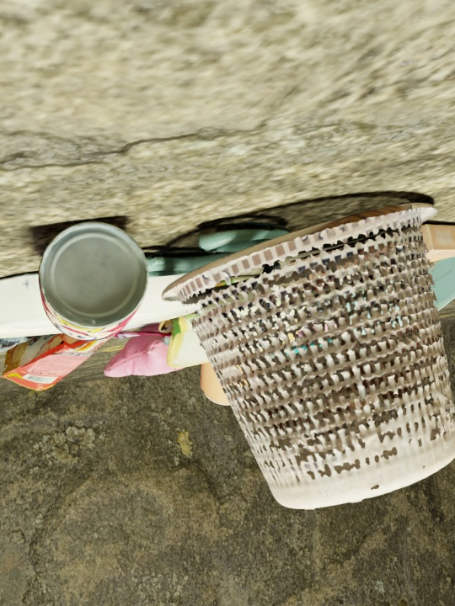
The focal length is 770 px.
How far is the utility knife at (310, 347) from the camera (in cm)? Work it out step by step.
Edge pixels: (270, 342), (339, 348)
True size parallel to the image plane ≈ 9.3 cm
Apparent size = √((339 - 270)² + (348 - 342)²) = 69 px
Depth = focal length · true size / apparent size = 770 · 9.3 / 69 = 103.8 cm
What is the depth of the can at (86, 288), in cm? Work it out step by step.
Edge pixels: (92, 221), (92, 339)
True size parallel to the image plane ≈ 7.7 cm
Apparent size = 339 - 221 = 118 px
Depth = focal length · true size / apparent size = 770 · 7.7 / 118 = 50.2 cm
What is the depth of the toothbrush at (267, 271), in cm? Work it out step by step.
Edge pixels: (279, 262), (273, 324)
True size parallel to the image plane ≈ 6.7 cm
Apparent size = √((279 - 273)² + (324 - 262)²) = 62 px
Depth = focal length · true size / apparent size = 770 · 6.7 / 62 = 83.2 cm
